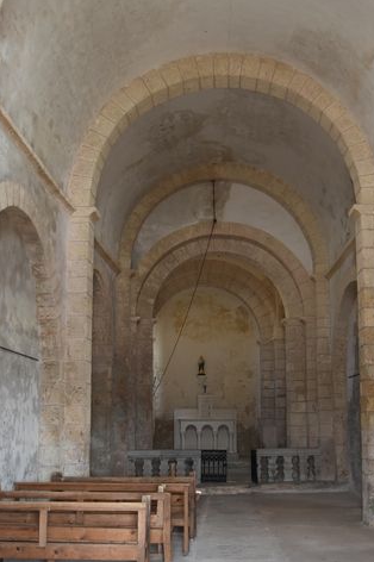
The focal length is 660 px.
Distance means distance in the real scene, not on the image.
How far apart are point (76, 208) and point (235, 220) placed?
22.8 ft

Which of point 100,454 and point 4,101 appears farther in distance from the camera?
point 100,454

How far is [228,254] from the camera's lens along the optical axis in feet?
58.6

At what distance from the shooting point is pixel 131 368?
15228mm

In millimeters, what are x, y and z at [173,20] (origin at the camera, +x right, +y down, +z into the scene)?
(-188, -3691, 9632)

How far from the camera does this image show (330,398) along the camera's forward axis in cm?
1413

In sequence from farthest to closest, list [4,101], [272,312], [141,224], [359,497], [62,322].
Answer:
1. [272,312]
2. [141,224]
3. [359,497]
4. [62,322]
5. [4,101]

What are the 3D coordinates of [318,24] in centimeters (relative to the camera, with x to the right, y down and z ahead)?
(178, -346, 906)

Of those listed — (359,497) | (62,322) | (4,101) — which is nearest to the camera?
(4,101)

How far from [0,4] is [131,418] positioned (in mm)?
10495

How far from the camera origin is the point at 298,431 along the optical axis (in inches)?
591

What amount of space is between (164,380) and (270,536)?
15.3m

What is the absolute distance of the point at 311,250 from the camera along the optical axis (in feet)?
49.0

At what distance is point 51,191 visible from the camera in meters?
9.10

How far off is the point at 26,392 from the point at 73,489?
1.51 m

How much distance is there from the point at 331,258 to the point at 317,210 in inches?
44.4

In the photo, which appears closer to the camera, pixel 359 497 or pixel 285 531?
pixel 285 531

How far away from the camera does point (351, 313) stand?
13124 millimetres

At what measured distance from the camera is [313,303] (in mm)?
15108

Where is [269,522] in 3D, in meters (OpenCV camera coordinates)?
(1.18, 3.45, 9.28)

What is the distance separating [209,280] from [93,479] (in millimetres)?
14468

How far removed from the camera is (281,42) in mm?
10004

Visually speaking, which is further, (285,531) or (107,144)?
(107,144)
